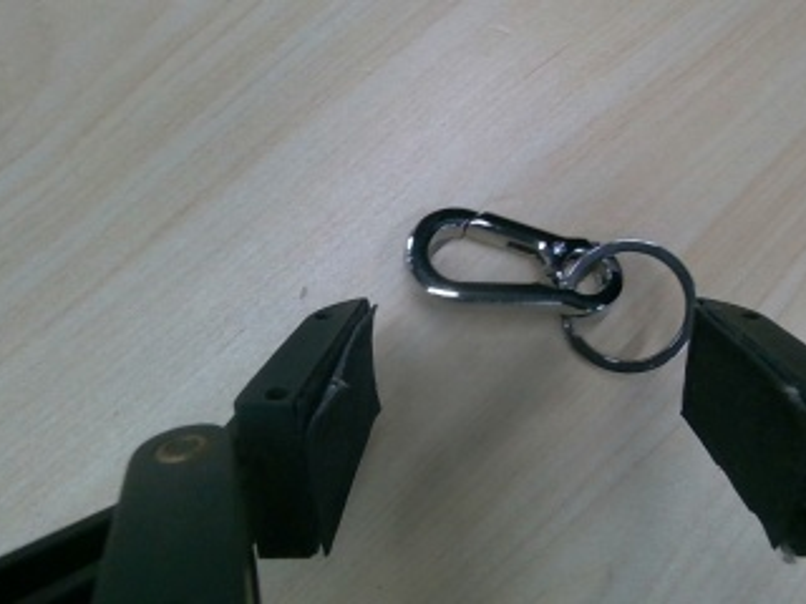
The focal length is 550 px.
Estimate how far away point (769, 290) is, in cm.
13.7
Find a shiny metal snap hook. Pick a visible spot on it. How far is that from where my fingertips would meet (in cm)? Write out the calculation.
Where the fingertips would meet: pixel (525, 338), depth: about 11.4 cm
Shiny metal snap hook: pixel (454, 222), depth: about 12.2 cm
Forward = object depth - fingertip depth = 12.2 - 11.4 = 0.8 cm
Right of the fingertips: about -1.5 cm
Down from the fingertips: about -2.5 cm
Total distance = sqrt(forward^2 + right^2 + down^2) = sqrt(0.8^2 + (-1.5)^2 + (-2.5)^2) = 3.0 cm
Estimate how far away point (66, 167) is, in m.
0.117
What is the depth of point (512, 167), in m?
0.131
